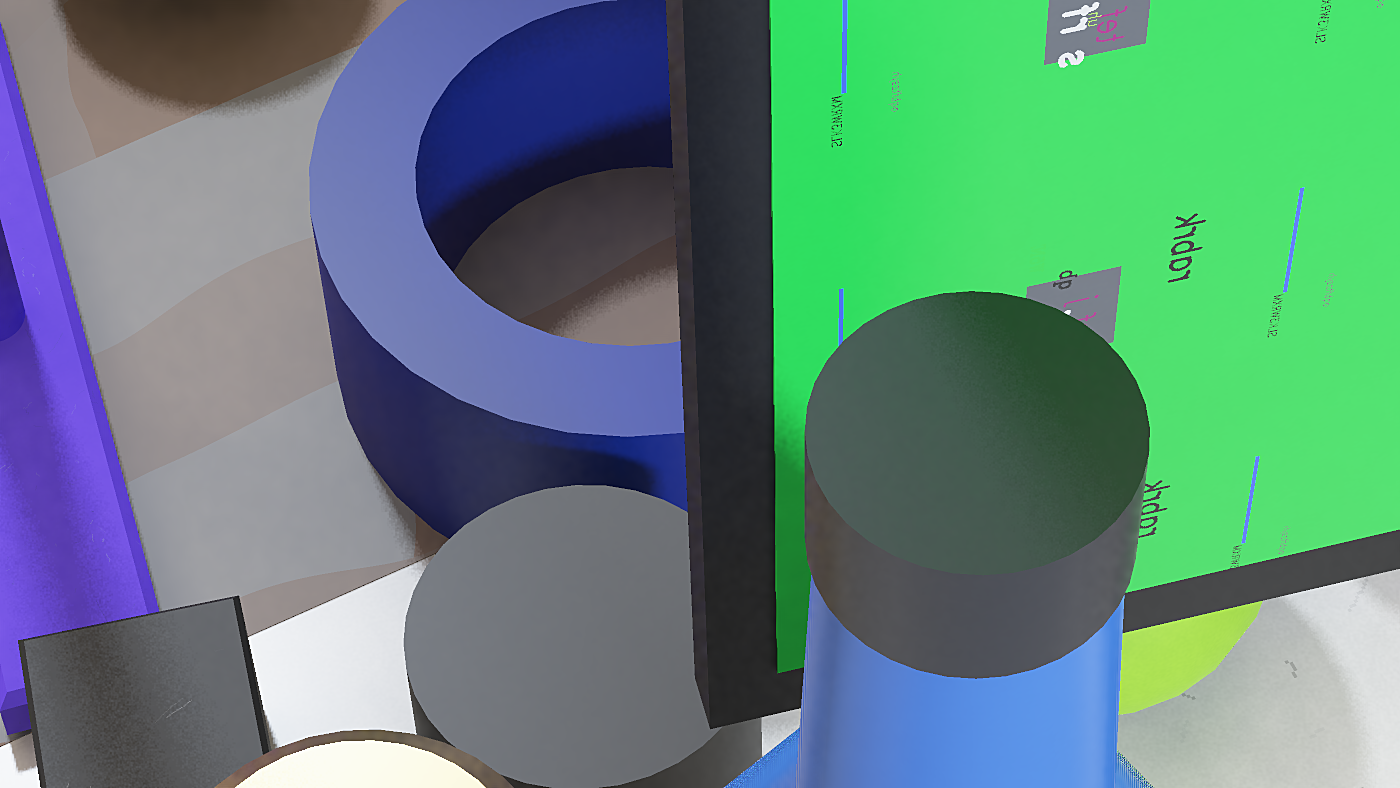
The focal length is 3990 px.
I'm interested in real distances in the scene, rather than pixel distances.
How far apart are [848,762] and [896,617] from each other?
0.031 metres

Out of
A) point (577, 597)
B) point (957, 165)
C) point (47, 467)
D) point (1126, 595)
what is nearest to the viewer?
point (957, 165)

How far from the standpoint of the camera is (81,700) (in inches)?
25.24

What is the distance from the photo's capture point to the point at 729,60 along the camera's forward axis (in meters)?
0.410

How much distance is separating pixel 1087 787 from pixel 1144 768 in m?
0.296

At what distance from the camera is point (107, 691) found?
642mm

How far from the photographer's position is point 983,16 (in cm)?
41.4

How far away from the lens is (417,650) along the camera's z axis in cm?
62.9

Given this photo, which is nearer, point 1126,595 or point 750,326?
point 750,326

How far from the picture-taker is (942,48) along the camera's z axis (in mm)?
416

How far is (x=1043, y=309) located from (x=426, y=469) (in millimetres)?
341

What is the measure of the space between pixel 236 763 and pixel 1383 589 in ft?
0.662

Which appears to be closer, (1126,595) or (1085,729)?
(1085,729)

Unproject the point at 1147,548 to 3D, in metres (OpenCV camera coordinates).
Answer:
(0.057, 0.020, 0.509)

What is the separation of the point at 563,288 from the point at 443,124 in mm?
45

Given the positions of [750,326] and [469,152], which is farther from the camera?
[469,152]

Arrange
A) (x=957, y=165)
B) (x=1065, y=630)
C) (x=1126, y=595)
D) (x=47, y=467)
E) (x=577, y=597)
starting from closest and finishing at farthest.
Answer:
(x=1065, y=630)
(x=957, y=165)
(x=1126, y=595)
(x=577, y=597)
(x=47, y=467)

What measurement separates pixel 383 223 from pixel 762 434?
22.5 centimetres

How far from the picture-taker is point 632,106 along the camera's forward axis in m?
0.733

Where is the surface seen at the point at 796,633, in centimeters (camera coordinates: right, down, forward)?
(1.2, 3.0, 50.4)

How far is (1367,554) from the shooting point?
52.5cm

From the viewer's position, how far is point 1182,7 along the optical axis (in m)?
0.421

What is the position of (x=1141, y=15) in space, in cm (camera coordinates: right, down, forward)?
(4.7, -4.0, 42.0)
